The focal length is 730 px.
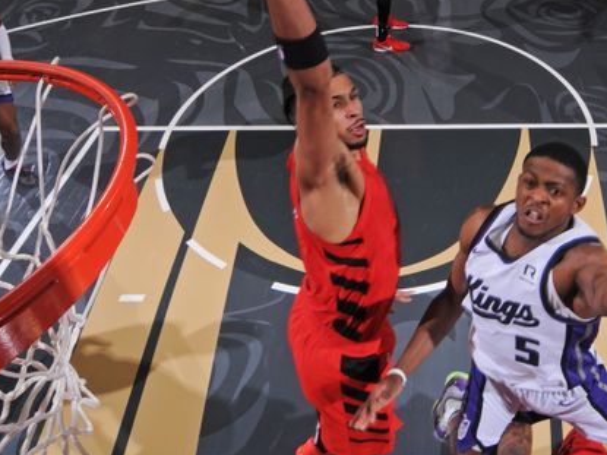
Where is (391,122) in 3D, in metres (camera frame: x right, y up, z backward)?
(0.75, 0.90, -6.17)

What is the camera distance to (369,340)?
2.90 m

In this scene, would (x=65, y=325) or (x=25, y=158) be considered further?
(x=25, y=158)

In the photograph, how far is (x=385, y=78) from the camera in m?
6.75

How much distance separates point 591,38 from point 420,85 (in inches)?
78.8

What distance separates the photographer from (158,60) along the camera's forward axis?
24.3 feet

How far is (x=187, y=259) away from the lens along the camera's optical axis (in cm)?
511

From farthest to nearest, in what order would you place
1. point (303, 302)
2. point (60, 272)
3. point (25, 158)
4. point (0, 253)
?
point (25, 158) > point (0, 253) > point (303, 302) > point (60, 272)

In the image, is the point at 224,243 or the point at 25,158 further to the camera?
the point at 25,158

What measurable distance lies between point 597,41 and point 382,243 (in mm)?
5448

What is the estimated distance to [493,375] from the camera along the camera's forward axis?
3036 mm

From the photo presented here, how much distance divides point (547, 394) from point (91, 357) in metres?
2.74

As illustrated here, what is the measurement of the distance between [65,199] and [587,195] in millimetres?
3845

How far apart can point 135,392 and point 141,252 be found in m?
1.17

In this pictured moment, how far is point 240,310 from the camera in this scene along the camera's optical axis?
4.70 m

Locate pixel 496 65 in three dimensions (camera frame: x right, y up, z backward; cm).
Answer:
(185, 156, -675)

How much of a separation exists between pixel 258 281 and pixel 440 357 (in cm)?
133

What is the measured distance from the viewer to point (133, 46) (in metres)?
7.69

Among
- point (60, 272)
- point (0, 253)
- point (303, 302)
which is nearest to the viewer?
point (60, 272)

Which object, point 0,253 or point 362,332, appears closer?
point 362,332

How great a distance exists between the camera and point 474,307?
9.44 ft

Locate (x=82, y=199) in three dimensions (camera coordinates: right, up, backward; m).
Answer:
(-1.60, 0.22, -5.67)

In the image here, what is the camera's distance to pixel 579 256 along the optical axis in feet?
8.38
